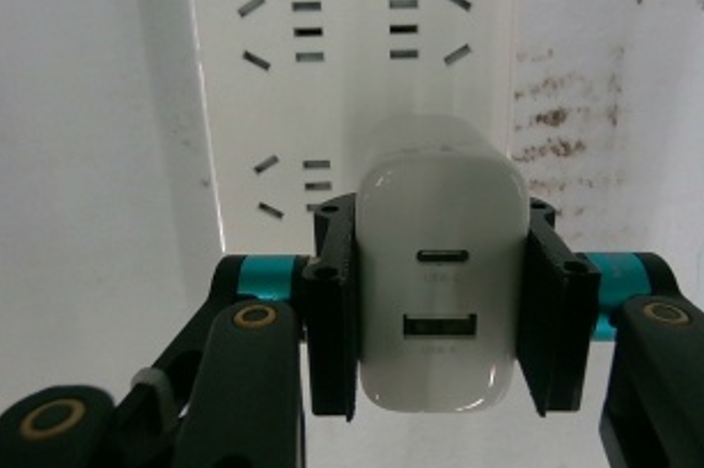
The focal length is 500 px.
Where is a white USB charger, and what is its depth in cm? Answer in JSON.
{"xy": [443, 301], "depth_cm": 9.2}
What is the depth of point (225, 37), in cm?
13.3
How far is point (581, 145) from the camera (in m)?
0.172
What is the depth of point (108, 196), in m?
0.174
